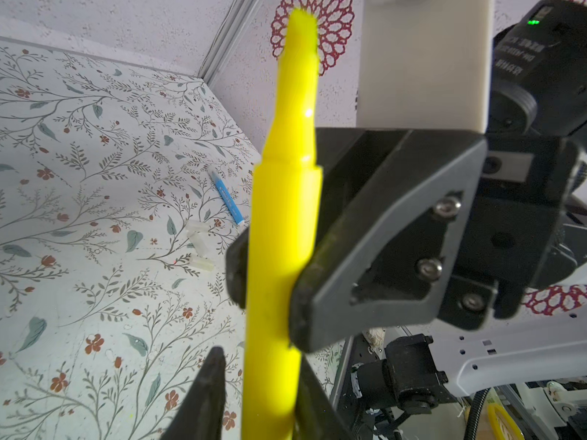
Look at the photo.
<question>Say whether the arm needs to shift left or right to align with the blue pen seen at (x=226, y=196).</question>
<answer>The blue pen seen at (x=226, y=196)? left.</answer>
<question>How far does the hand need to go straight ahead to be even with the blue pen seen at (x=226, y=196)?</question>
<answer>36.7cm forward.</answer>
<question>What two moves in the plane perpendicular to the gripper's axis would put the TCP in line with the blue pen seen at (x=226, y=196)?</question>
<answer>It's 6.5cm left and 8.8cm down.</answer>
